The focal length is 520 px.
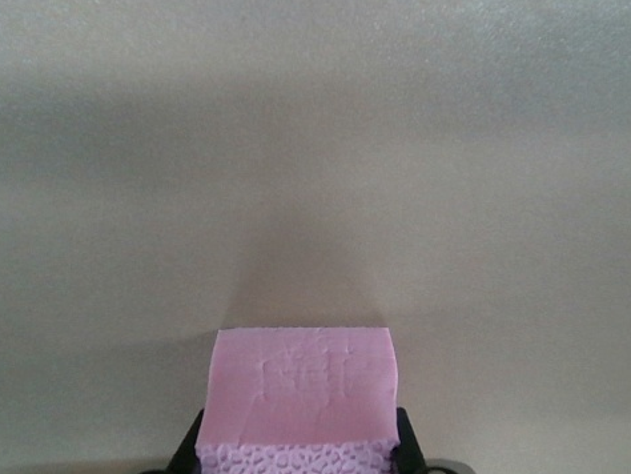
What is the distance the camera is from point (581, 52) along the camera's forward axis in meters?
0.15

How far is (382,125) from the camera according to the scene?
0.519 ft

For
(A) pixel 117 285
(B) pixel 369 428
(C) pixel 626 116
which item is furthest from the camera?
(A) pixel 117 285

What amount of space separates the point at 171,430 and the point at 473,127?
15.6cm

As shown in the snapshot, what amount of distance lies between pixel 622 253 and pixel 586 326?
29 mm

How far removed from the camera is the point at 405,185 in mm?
164

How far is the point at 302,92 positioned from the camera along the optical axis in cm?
15.5

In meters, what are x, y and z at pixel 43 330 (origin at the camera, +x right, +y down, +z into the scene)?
(-0.096, 0.033, 0.184)

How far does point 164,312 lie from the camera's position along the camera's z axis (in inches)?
7.11

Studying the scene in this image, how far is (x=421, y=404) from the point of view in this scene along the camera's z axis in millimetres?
193

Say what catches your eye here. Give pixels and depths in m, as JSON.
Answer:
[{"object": "pink block", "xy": [298, 437], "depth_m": 0.130}]

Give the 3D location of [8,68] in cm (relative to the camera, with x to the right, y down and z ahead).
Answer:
(-9.0, -4.9, 15.4)

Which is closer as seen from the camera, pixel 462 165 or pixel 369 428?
pixel 369 428

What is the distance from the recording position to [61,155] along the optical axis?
0.532ft

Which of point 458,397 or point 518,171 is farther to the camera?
point 458,397

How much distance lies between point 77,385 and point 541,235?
17.3cm

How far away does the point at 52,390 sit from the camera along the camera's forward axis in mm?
192

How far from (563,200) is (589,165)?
1.3 cm
